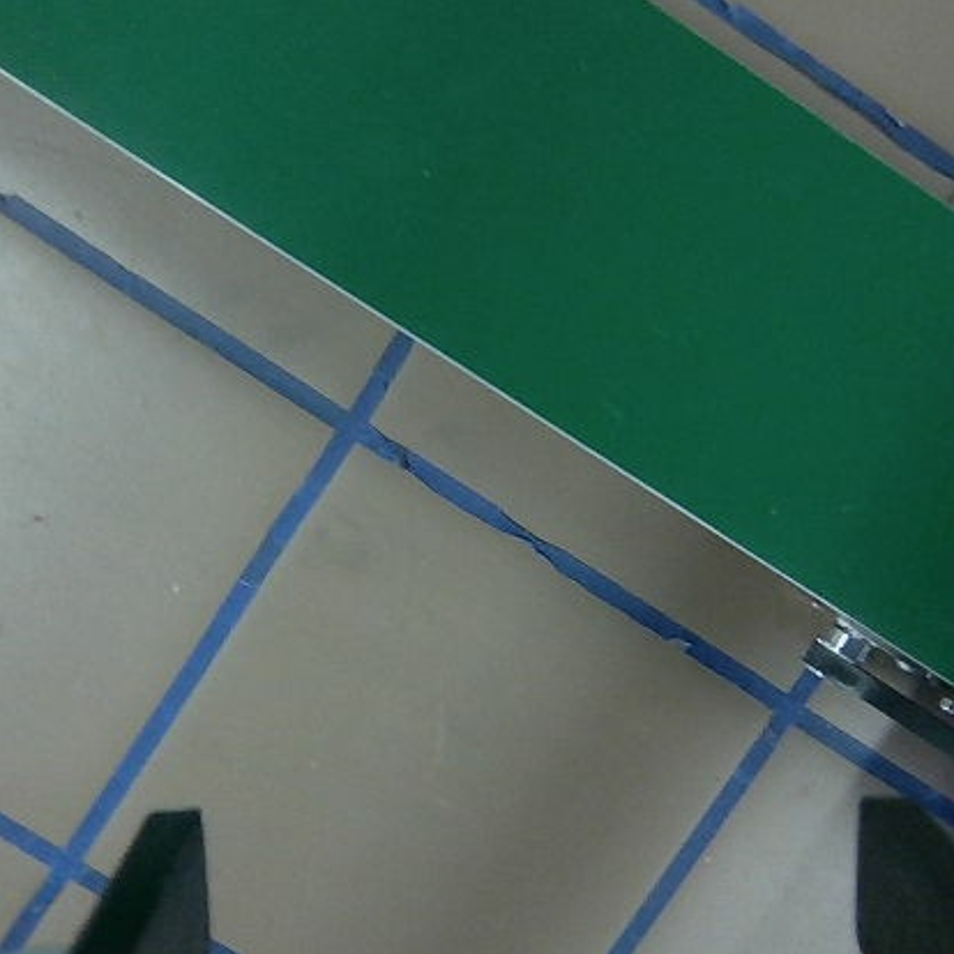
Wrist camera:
**What's the distance from the claw tips to the green conveyor belt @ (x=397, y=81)? Reply in plain English.**
Close to 11.9 inches.

